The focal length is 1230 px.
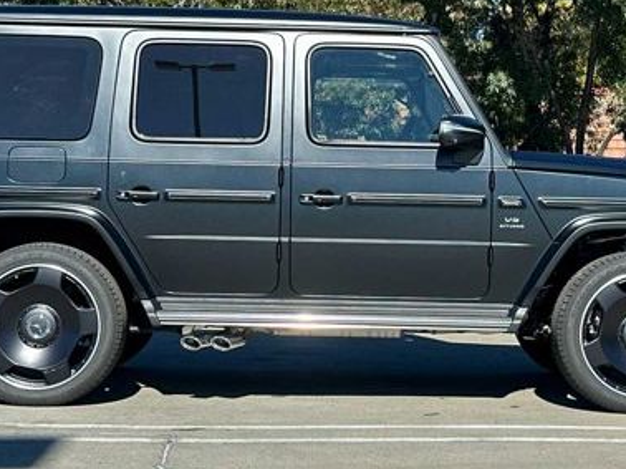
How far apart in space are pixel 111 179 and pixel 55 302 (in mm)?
774

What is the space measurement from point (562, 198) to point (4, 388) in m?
3.33

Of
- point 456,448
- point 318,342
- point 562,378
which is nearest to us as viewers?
point 456,448

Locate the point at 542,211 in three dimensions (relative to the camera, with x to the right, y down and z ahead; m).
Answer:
(1.29, -0.13, 6.89)

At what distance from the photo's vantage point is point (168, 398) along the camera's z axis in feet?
24.6

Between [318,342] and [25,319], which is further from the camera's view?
[318,342]

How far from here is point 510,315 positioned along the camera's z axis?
6.98 metres

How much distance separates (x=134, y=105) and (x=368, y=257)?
1586mm

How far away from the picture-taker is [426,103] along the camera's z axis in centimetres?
702

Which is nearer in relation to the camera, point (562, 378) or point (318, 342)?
point (562, 378)

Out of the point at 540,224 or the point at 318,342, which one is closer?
the point at 540,224

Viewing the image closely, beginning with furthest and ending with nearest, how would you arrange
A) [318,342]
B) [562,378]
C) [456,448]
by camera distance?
[318,342] → [562,378] → [456,448]

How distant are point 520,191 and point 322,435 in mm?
1757

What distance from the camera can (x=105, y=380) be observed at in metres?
7.33

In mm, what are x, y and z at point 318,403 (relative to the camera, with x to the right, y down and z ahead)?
(35, 997, 7338)

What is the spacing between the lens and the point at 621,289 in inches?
274

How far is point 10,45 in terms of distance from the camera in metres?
7.08

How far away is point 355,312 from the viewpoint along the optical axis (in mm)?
6988

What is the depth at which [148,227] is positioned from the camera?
6.96m

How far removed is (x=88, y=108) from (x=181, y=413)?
1.81 metres

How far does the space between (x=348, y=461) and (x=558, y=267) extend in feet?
6.75

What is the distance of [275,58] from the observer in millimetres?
7034

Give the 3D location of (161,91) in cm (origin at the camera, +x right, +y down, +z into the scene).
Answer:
(-87, -82, 705)
